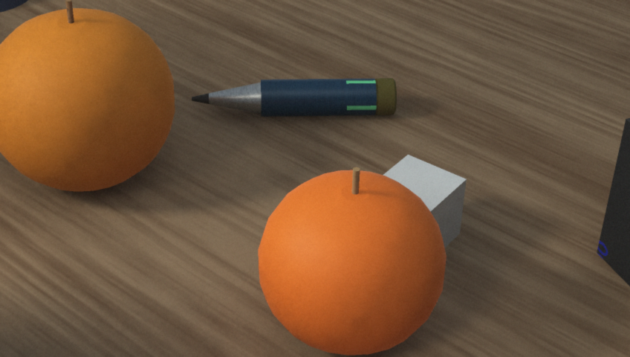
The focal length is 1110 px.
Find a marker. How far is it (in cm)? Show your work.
Position in the image: (310, 97)
Edges: (192, 98), (396, 96)
Apparent span = sqrt((396 - 192)**2 + (98 - 96)**2) = 204 px
Physical span ~ 10.0 cm
Distance = focal length * physical span / apparent span = 1110 * 10.0 / 204 = 54.4 cm
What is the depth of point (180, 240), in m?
0.472
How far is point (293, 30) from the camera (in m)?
0.625
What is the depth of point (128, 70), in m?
0.461
